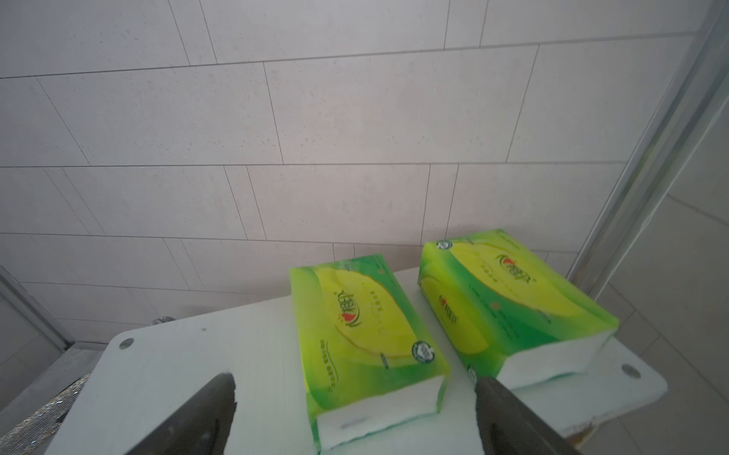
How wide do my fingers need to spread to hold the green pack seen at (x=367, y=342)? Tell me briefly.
9.6 cm, roughly.
